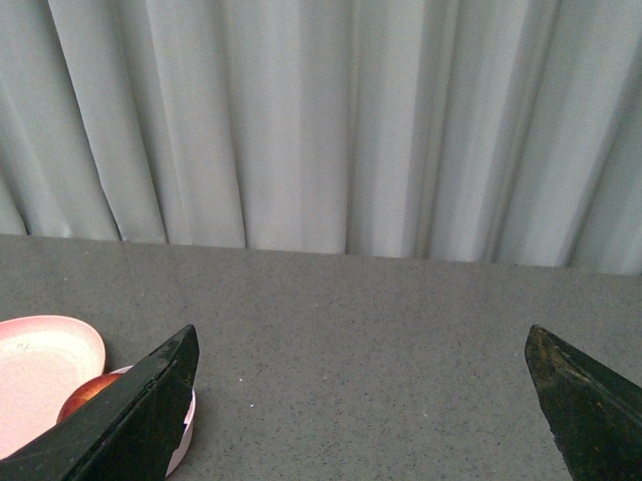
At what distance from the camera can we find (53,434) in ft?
0.210

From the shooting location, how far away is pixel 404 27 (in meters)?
0.518

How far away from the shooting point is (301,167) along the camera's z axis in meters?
0.617

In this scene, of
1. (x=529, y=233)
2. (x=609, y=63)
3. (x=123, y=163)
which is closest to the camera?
(x=609, y=63)

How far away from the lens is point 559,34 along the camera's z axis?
0.533 metres

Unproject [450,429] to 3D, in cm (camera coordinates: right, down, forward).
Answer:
(13.0, 18.5, 39.8)

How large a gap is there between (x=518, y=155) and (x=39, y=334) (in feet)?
2.360

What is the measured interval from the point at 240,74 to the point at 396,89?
221 millimetres

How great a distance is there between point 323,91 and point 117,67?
0.956ft

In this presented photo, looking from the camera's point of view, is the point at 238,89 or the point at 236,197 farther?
the point at 236,197

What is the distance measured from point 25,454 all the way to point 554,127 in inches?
26.75

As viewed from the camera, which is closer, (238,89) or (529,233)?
(238,89)

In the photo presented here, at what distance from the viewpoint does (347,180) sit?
2.079ft

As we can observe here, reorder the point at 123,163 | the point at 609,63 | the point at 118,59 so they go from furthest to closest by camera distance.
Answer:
the point at 123,163, the point at 118,59, the point at 609,63

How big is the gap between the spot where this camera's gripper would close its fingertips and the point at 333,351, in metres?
0.403

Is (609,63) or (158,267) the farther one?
(158,267)

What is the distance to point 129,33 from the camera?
55.1cm

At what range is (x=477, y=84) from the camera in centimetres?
56.2

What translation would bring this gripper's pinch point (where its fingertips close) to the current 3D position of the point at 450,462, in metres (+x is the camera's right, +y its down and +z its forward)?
(0.113, 0.180, 0.269)

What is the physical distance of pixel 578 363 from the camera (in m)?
0.082

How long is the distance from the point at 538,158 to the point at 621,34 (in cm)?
18.0

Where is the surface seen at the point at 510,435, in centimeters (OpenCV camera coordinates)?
(18.7, 18.9, 39.2)

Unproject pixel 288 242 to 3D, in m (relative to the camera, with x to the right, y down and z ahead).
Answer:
(-0.057, -0.006, 0.695)

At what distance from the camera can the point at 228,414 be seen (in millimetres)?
414

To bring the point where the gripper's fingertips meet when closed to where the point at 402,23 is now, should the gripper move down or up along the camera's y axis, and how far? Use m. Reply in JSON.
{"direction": "up", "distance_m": 0.312}

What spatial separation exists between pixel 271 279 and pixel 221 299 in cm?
8.2

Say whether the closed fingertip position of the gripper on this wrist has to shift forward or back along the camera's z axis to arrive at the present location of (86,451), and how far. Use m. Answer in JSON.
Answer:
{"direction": "back", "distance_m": 0.039}
